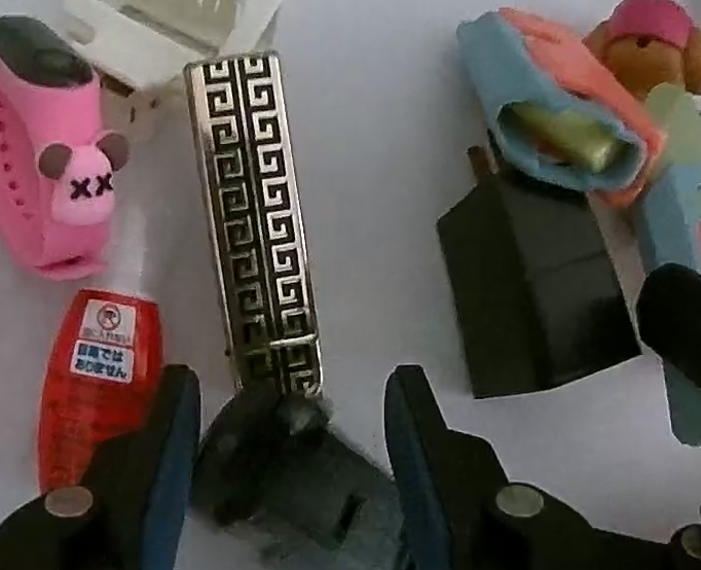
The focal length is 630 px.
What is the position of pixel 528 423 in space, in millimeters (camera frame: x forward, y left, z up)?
(172, -51, -40)

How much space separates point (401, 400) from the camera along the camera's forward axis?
4.43 inches

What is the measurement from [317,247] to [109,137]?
66mm

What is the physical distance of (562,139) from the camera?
134 mm

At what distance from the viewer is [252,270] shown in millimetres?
135

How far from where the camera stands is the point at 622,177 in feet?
0.448

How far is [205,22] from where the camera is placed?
5.52 inches

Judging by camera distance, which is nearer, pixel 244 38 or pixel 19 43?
pixel 19 43

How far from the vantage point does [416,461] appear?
9.7 centimetres

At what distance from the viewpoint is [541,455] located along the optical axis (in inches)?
6.76

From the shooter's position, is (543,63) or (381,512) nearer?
(381,512)

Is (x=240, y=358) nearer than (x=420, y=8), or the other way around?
(x=240, y=358)

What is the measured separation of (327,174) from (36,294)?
3.27 inches

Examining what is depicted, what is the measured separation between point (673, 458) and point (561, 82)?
0.127m

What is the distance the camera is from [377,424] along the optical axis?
0.161 metres

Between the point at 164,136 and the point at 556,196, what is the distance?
0.098 meters

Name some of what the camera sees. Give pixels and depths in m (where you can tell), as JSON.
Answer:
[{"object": "small dark toy car", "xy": [301, 494]}, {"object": "red bottle", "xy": [90, 391], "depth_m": 0.127}, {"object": "patterned metal bar", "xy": [255, 216], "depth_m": 0.133}]

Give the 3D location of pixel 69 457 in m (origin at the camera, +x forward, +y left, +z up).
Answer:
(0.125, 0.060, -0.039)
